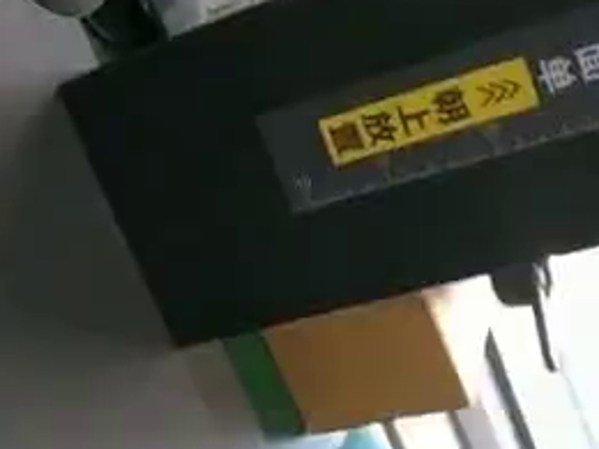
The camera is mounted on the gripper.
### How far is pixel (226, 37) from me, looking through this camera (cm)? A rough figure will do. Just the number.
46

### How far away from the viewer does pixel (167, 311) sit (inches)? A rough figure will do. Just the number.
21

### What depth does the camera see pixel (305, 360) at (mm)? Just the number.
707

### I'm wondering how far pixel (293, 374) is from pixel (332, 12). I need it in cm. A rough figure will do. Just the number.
34

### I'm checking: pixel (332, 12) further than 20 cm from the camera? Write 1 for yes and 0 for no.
1

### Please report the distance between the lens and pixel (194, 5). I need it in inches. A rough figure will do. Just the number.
25

